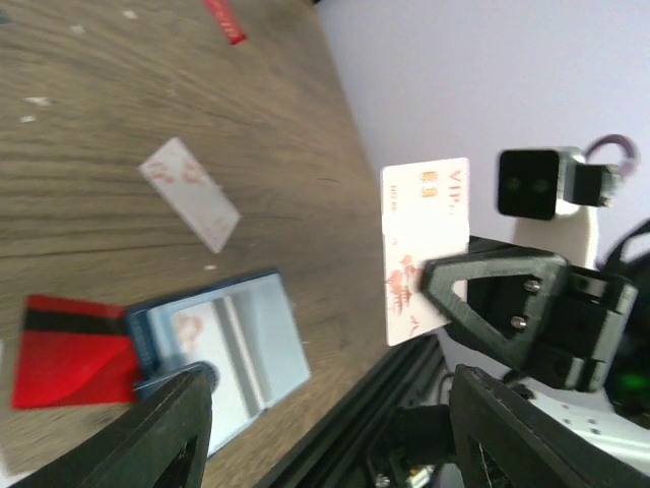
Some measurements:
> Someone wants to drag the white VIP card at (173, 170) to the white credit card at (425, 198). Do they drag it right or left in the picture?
right
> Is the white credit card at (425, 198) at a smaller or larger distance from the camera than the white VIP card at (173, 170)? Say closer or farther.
closer
